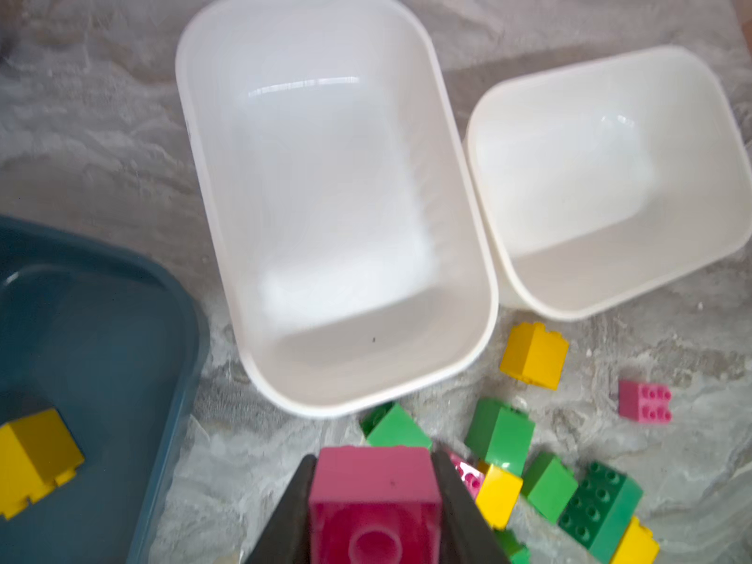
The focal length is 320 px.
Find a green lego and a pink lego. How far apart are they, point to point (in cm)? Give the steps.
Green lego: at (597, 515), depth ≈ 24.8 cm
Pink lego: at (374, 502), depth ≈ 6.9 cm
Difference in the image plane ≈ 21.4 cm
Depth difference = 24.8 - 6.9 = 17.9 cm
Straight-line distance = √(difference in the image plane² + depth difference²) = √(21.4² + 17.9²) = 27.9 cm
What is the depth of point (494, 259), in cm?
21.7
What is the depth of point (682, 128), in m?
0.29
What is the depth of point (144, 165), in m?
0.23
